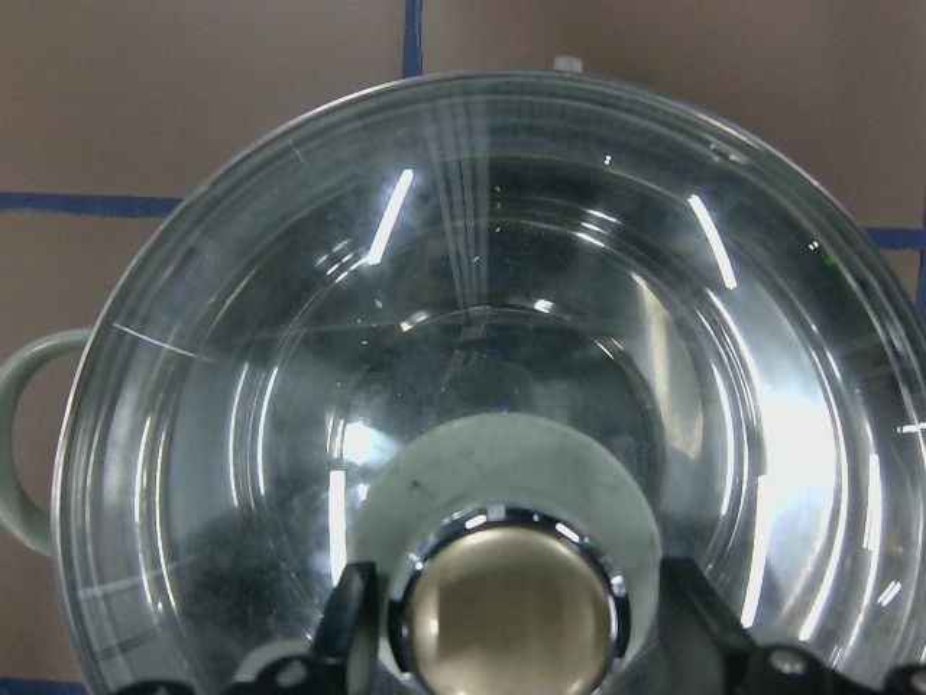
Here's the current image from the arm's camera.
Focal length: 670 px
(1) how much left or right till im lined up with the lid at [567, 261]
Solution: Right by 0.023 m
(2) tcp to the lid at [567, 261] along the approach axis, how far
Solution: About 0.078 m
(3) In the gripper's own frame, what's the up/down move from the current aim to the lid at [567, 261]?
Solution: Up by 0.082 m
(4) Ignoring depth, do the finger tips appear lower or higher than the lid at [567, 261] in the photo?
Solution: Lower
